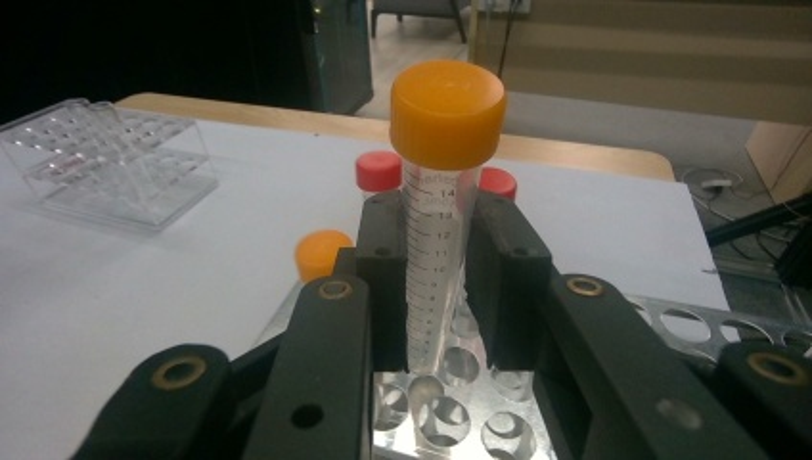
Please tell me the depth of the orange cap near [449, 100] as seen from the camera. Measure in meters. 0.066 meters.
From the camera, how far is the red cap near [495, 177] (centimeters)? 16.4 centimeters.
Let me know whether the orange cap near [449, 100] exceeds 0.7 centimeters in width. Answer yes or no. Yes.
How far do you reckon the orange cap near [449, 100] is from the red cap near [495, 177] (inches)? 4.0 inches.
